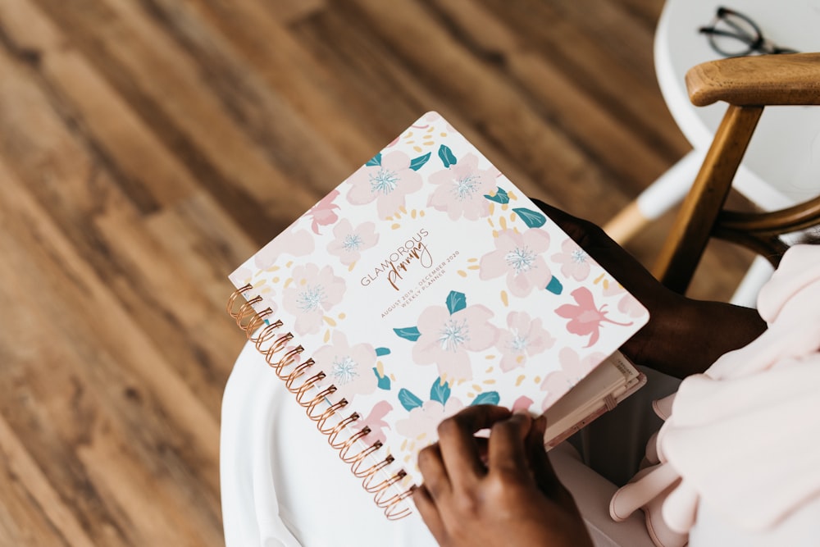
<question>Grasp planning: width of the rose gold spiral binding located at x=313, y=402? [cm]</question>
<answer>2.4 centimetres</answer>
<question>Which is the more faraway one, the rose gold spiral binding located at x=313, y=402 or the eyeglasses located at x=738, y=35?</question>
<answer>the eyeglasses</answer>
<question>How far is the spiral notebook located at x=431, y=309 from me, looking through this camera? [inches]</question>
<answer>30.0 inches</answer>
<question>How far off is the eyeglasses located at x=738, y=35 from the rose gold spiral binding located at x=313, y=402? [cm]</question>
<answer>63.7 centimetres</answer>
